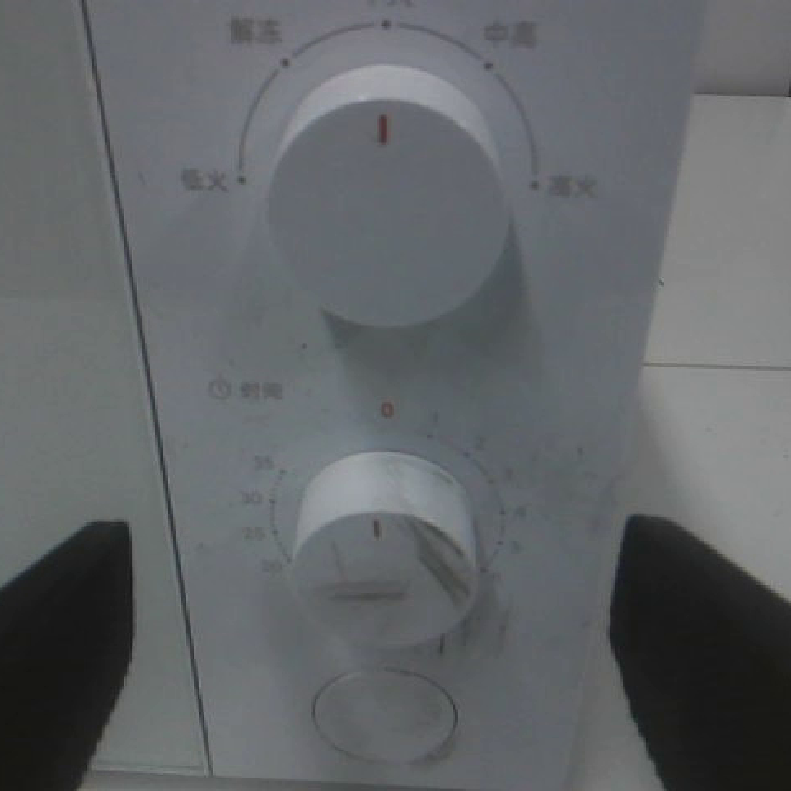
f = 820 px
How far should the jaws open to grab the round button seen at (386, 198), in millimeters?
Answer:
34 millimeters
